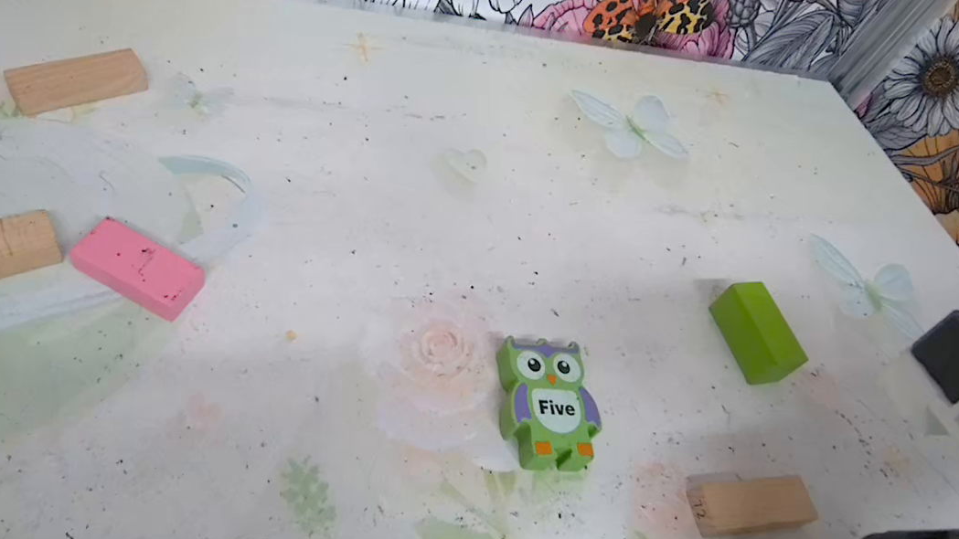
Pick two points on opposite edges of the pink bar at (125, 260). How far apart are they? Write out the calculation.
Actual size ≈ 6.4 cm
Opposite edges: (84, 237), (192, 299)
Size in pixels = √((192 − 84)² + (299 − 237)²) = 125 px
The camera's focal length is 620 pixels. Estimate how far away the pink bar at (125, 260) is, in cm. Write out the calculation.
Depth = focal length × actual size / size in pixels = 620 × 6.4 / 125 = 31.7 cm
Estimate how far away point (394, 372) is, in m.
0.351
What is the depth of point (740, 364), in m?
0.432
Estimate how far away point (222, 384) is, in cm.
31.7
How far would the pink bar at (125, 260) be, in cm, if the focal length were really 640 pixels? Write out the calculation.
Depth = focal length × actual size / size in pixels = 640 × 6.4 / 125 = 32.8 cm
